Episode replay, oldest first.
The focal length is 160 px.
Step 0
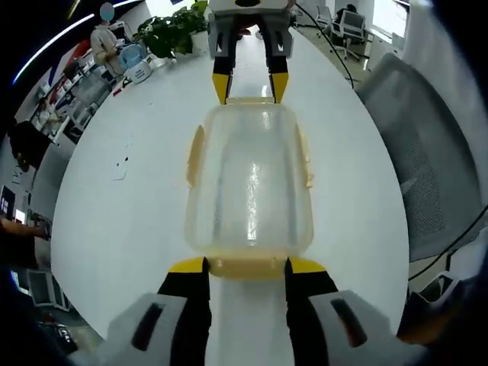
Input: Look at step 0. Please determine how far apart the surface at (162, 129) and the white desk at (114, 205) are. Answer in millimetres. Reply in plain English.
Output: Measured in 3D, the distance from the surface at (162, 129) to the white desk at (114, 205) is 208 mm.
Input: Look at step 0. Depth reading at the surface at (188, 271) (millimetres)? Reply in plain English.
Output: The camera depth at the surface at (188, 271) is 85 mm.
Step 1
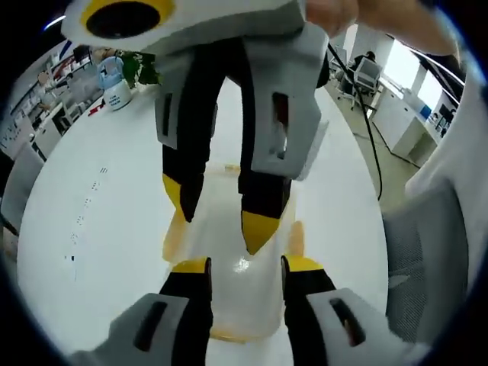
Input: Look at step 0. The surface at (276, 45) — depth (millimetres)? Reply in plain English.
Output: The surface at (276, 45) has a depth from the camera of 133 mm.
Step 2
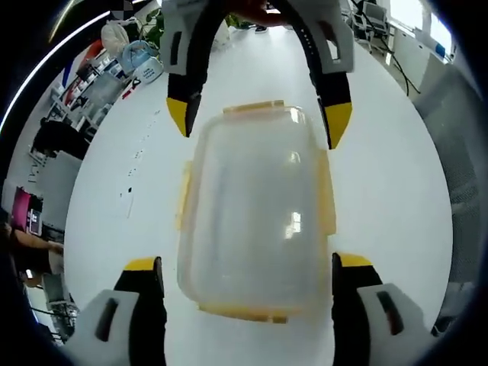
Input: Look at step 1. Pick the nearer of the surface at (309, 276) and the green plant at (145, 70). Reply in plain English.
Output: When the surface at (309, 276) and the green plant at (145, 70) are compared by distance to the camera, the closer is the surface at (309, 276).
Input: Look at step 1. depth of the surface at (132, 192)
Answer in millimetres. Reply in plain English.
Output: The image puts the surface at (132, 192) at a depth of 233 mm.
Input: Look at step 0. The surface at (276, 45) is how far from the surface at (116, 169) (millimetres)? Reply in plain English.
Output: A straight line from the surface at (116, 169) to the surface at (276, 45) would be 420 mm long.
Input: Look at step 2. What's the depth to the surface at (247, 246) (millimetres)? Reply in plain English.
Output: Measured from the camera, the surface at (247, 246) is 165 mm away.
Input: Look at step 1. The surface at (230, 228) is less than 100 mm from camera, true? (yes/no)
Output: No.
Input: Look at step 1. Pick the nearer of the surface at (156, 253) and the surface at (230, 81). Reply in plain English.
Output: In the comparison between the surface at (156, 253) and the surface at (230, 81), the closer to the camera is the surface at (156, 253).
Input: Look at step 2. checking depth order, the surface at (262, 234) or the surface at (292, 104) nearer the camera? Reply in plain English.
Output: Of the surface at (262, 234) and the surface at (292, 104), the shallower in depth is the surface at (262, 234).
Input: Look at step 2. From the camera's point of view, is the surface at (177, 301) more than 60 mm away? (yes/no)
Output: Yes.
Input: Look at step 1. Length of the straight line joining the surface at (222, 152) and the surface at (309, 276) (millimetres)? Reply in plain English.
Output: The surface at (309, 276) lies at a distance from the surface at (222, 152) of about 259 mm.
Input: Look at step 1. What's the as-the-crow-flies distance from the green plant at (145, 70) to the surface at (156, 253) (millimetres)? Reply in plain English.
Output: The distance separating the green plant at (145, 70) and the surface at (156, 253) is roughly 475 mm.
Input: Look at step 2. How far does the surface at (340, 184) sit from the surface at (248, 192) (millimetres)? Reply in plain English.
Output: Taking depth into account, the surface at (248, 192) and the surface at (340, 184) are 110 mm apart.
